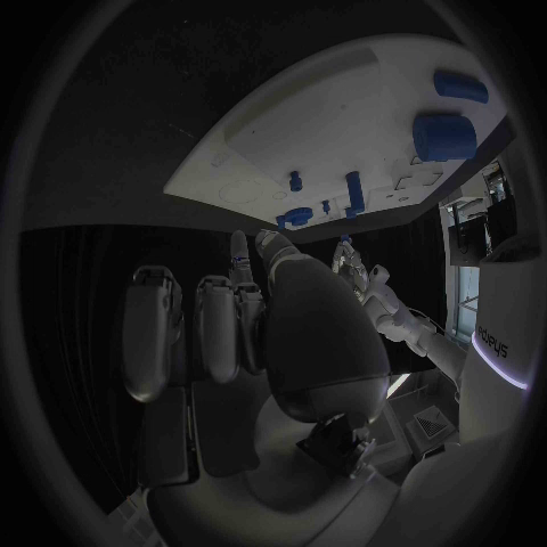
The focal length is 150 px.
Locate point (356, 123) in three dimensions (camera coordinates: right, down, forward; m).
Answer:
(0.063, -0.088, 0.082)

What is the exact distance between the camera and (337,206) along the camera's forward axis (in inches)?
11.01

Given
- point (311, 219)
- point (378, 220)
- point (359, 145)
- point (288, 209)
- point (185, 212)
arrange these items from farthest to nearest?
1. point (378, 220)
2. point (311, 219)
3. point (288, 209)
4. point (185, 212)
5. point (359, 145)

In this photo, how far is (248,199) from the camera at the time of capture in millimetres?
227

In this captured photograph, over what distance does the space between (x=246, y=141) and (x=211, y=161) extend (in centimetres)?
5.1

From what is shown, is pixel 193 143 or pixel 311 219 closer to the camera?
pixel 193 143

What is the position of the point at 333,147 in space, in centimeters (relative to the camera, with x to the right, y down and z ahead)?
(5.5, -8.7, 10.9)

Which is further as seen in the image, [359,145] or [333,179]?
[333,179]

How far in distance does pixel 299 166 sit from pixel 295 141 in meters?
0.034

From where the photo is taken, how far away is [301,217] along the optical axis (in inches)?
11.70

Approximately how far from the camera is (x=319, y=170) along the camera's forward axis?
14.3 centimetres

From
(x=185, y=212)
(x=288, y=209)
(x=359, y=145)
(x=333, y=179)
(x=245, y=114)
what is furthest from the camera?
(x=288, y=209)

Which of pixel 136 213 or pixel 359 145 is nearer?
pixel 359 145

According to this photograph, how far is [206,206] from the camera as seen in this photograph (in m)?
0.232

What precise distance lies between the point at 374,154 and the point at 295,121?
3.67 inches

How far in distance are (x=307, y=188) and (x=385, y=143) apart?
0.106 m

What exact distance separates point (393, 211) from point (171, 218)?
1.869ft

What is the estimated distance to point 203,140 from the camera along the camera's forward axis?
4.07 inches

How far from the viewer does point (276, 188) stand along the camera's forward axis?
20.4 cm

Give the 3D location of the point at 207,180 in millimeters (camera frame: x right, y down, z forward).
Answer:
(-72, -85, 156)

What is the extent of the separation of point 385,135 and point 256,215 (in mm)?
244

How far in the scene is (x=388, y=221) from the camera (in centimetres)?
48.2

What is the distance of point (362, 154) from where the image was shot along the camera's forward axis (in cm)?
11.5
